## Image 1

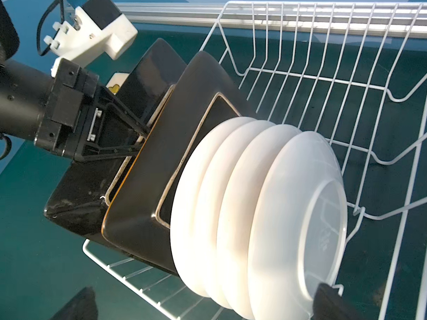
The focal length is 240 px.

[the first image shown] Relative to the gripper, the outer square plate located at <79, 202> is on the left.
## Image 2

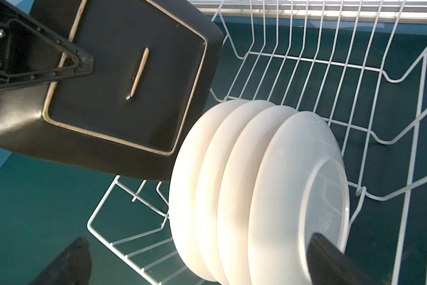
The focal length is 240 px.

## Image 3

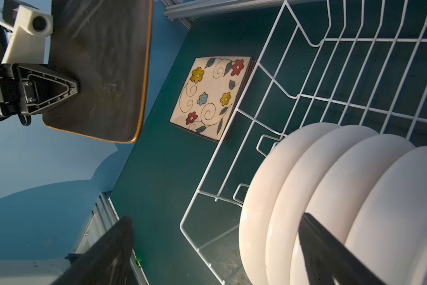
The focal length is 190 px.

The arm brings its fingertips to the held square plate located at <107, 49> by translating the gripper 5.0 inches left, 2.0 inches up and 7.1 inches forward.
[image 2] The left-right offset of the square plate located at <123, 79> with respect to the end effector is 2.6 inches left.
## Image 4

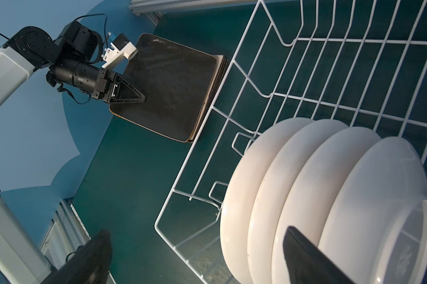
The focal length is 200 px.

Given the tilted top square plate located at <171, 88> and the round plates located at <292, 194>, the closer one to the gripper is the round plates.
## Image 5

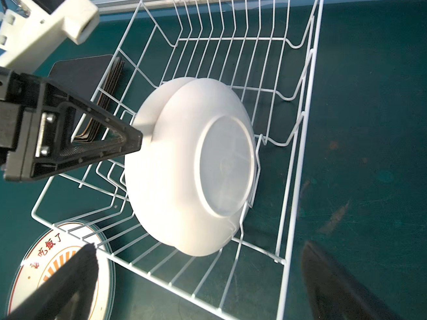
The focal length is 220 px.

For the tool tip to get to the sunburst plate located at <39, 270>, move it 10.5 inches left, 11.4 inches down and 6.9 inches forward.
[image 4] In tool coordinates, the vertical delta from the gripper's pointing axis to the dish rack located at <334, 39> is 2.4 inches up.
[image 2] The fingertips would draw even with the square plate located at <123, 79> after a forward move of 6.4 inches.
